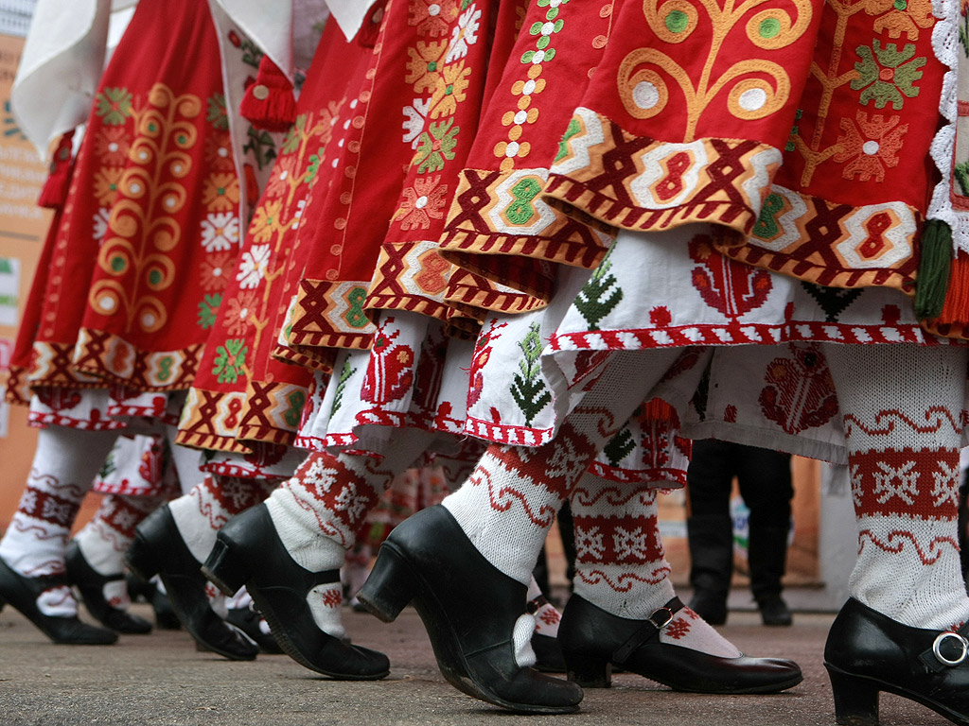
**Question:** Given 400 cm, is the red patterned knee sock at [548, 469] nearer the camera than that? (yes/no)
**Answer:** Yes.

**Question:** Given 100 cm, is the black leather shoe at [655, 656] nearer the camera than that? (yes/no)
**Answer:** No.

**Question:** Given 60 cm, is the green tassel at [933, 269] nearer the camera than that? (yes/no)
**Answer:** No.

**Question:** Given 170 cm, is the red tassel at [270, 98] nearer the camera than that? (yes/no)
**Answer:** No.

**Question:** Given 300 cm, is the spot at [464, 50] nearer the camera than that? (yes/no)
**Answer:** Yes.

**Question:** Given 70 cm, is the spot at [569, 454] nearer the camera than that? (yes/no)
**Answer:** No.

